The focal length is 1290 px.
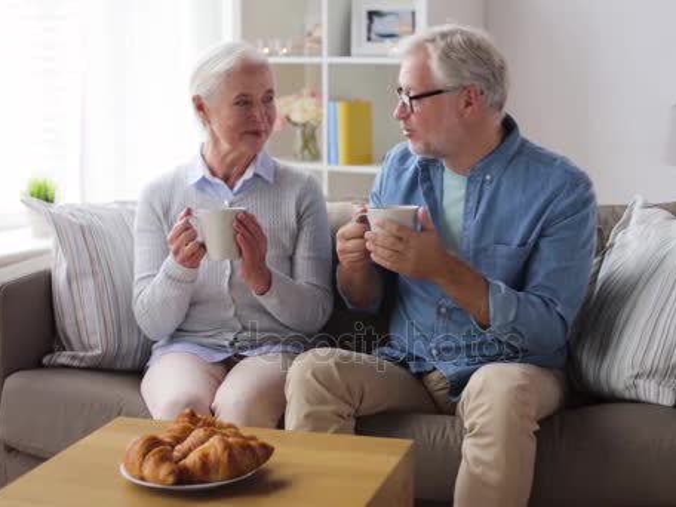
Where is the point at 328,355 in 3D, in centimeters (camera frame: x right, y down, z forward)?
(-2, 20, 260)

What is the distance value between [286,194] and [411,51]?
429mm

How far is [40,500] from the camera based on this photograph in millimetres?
1925

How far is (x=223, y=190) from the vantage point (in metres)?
2.83

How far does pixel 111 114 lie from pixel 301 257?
5.55 ft

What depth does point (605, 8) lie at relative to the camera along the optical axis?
4.26m

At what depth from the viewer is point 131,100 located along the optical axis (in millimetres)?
4358

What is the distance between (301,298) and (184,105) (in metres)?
1.99

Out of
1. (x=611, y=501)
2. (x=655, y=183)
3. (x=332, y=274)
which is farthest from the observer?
(x=655, y=183)

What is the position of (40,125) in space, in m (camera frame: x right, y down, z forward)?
(-1.01, -0.44, 4.43)

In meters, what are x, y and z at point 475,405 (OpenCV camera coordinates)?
(0.26, 0.28, 2.41)

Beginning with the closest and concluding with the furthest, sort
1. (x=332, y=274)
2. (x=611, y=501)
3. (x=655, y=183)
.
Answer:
(x=611, y=501) → (x=332, y=274) → (x=655, y=183)

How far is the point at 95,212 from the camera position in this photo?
9.91 ft

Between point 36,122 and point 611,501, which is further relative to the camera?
point 36,122

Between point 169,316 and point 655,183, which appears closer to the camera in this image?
point 169,316

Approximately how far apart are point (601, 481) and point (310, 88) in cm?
256

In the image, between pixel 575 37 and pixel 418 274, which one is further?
pixel 575 37

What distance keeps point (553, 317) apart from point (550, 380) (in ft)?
0.40

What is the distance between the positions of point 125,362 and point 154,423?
68cm

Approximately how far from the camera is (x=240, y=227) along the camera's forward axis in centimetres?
249

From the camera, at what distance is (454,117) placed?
8.56 feet

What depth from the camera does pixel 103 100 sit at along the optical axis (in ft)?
13.9

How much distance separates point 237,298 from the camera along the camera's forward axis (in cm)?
278
